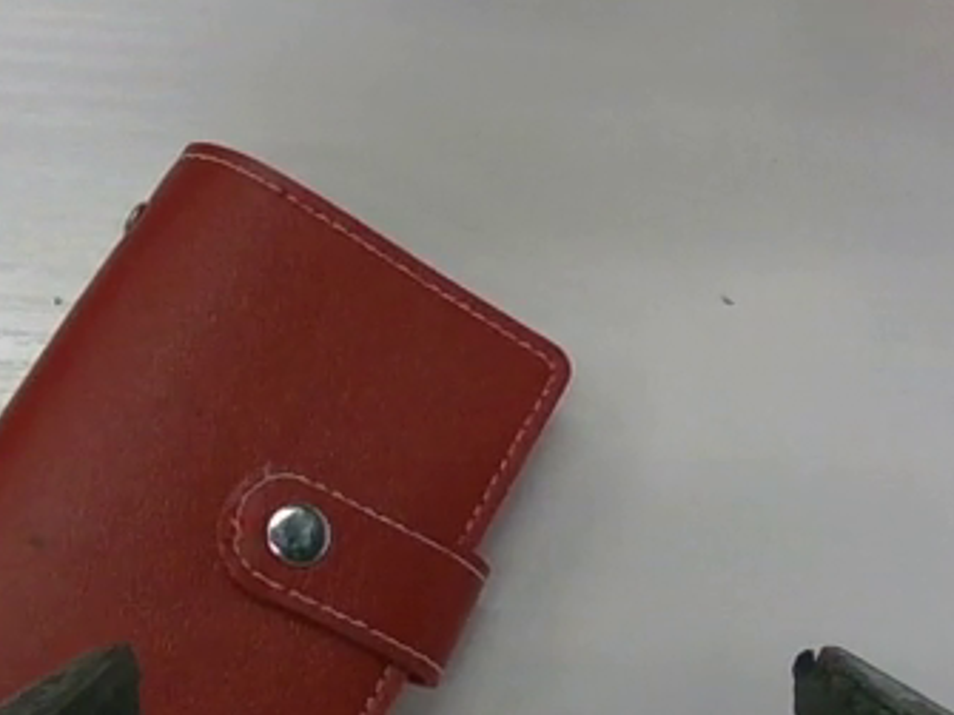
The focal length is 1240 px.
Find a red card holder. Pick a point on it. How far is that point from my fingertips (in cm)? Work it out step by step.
Where the fingertips would meet: at (461, 670), depth: about 15.0 cm
Red card holder: at (226, 497), depth: about 18.8 cm
Ahead = object depth - fingertip depth = 18.8 - 15.0 = 3.8 cm
Right of the fingertips: about -3.6 cm
Down from the fingertips: about -2.2 cm
Total distance = sqrt(ahead^2 + right^2 + down^2) = sqrt(3.8^2 + (-3.6)^2 + (-2.2)^2) = 5.7 cm
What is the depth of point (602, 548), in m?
0.22
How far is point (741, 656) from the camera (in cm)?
22.0
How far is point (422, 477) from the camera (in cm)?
19.6
